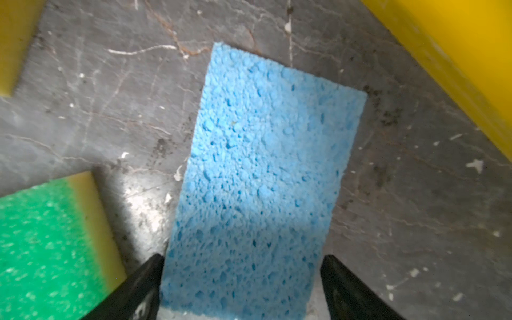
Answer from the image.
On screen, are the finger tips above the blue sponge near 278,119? no
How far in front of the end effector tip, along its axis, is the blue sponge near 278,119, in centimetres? 2.0 centimetres
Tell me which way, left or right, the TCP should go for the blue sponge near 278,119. right
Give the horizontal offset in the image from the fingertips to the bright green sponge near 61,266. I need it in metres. 0.077 metres to the left
